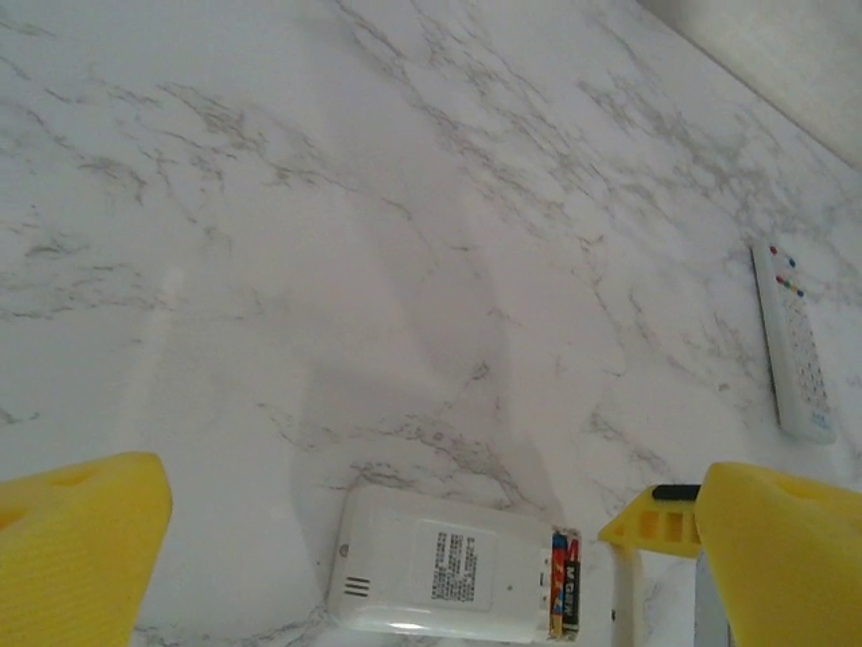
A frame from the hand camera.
To grasp the white remote at column 803, row 405, the jaws have to slide right.
Looking down the gripper's axis, the fingertips are behind the white remote at column 803, row 405 by 25.5 centimeters.
